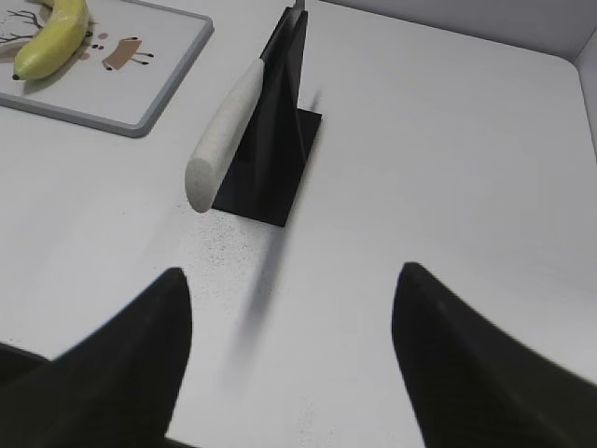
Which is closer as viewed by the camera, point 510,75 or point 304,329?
point 304,329

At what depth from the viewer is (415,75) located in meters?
0.565

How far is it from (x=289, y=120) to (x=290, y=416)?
9.52 inches

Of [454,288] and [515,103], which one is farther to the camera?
[515,103]

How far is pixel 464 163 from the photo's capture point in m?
0.481

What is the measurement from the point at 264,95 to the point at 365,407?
0.772ft

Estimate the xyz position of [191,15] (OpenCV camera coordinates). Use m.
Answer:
(-0.137, -0.242, 0.581)

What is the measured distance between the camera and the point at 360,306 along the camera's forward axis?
1.222ft

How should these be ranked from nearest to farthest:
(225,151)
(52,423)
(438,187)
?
(52,423)
(225,151)
(438,187)

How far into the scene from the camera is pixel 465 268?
40.4cm

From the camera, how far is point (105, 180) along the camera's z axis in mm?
423

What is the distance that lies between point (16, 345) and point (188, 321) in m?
0.282

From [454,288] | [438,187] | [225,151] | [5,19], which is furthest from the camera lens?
[5,19]

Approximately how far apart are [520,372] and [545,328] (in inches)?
13.89

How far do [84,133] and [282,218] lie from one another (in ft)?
0.713

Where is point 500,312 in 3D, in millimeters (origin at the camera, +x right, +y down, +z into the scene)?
(166, 87, 382)

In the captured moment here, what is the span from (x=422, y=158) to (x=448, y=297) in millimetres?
399

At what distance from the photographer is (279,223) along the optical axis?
411 mm

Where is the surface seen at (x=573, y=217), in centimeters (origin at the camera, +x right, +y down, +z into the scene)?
(26.6, 1.1, 45.0)

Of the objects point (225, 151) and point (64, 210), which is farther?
point (64, 210)

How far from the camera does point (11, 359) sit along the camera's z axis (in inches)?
12.64

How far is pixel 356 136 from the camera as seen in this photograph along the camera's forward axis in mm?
491

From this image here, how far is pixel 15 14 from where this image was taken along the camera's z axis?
1.801 feet
